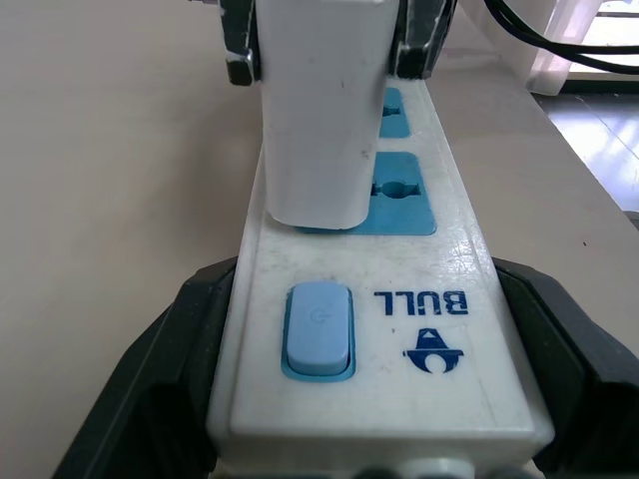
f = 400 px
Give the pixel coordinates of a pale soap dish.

Pale soap dish not found.

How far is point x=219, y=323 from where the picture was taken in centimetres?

7.9 cm.

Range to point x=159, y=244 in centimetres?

13.1 cm.

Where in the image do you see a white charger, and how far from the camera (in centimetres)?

x=324, y=110, 7.3 cm

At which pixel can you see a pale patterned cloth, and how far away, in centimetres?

No pale patterned cloth in this image.

